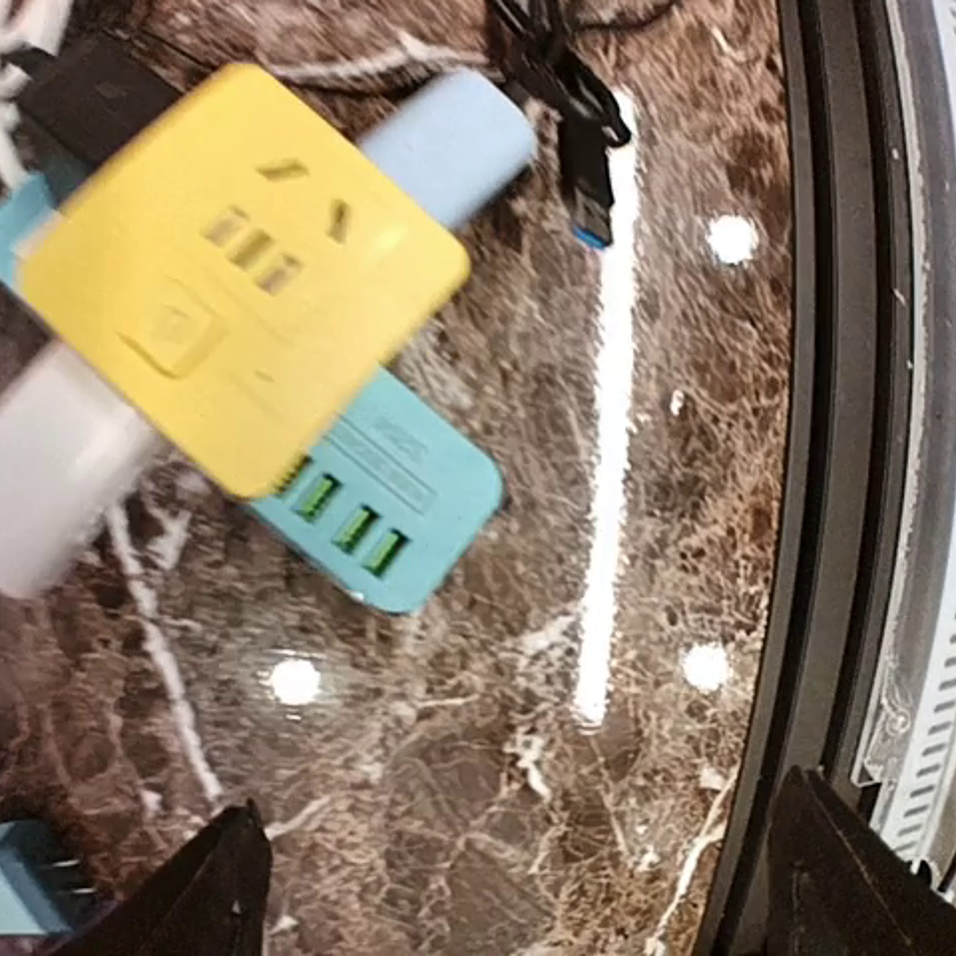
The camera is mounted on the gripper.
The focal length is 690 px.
When the wrist drifts left in the image from above the teal USB strip at [383, 496], is it going toward or away from the yellow cube socket? Answer: toward
Which side edge of the frame is the yellow cube socket closest to: left or right? Answer: left
If a horizontal line sweeps down the photo from its top edge, which would it touch first, the teal USB strip at [383, 496] or the yellow cube socket? Answer: the yellow cube socket
